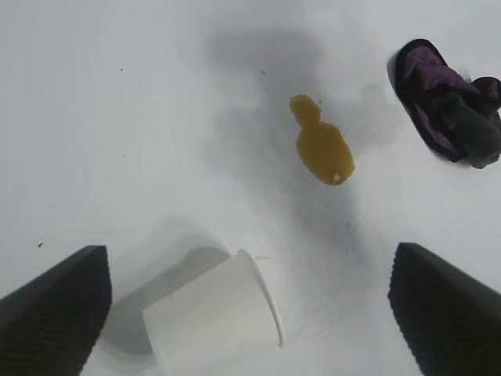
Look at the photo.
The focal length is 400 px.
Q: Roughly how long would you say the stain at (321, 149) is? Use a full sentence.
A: Taking its longest dimension, the stain at (321, 149) measures about 91 millimeters.
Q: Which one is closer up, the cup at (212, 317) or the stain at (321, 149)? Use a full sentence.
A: Comparing how far the cup at (212, 317) and the stain at (321, 149) are from the camera, the nearer is the cup.
